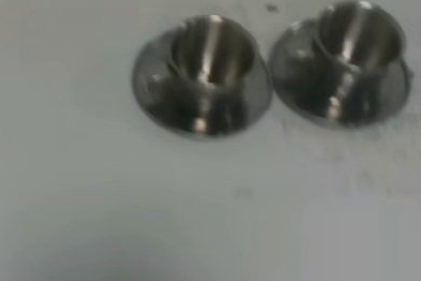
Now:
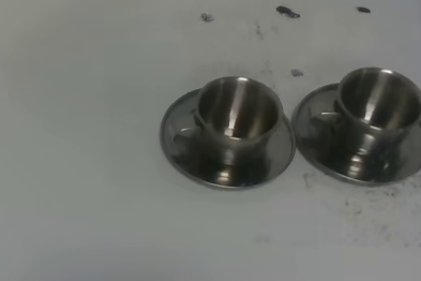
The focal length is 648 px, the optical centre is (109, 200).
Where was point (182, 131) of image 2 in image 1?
[154, 78]
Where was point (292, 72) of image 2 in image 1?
[267, 6]
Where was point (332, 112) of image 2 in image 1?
[309, 50]
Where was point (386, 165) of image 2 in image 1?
[366, 106]
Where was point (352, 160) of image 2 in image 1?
[332, 102]
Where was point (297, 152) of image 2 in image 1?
[274, 95]
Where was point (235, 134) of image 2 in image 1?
[210, 79]
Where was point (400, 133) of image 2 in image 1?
[379, 72]
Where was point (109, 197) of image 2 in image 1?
[80, 153]
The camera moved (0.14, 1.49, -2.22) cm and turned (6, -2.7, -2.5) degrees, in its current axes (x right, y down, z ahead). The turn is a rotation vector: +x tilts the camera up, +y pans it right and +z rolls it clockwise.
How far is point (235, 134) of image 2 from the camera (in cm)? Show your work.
Same point in image 1: (210, 79)
Lens distortion: small
Without the rotation = (210, 79) rotated by (-6, 2.7, 2.5) degrees = (244, 153)
Disparity in y = 153 − 134 = 19 px
Pixels from centre = 153 − 200 = -47 px
Depth = (focal length × move down − pixels from centre × move ahead) / disparity = (648 × 1.49 − (-47) × (-2.22)) / 19 = (965.52 − 104.34) / 19 = 861.18 / 19 = 45.3 cm
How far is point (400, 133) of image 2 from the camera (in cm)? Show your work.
Same point in image 1: (379, 72)
Lens distortion: too large to triangulate
Estimated depth ≈ 42.9 cm
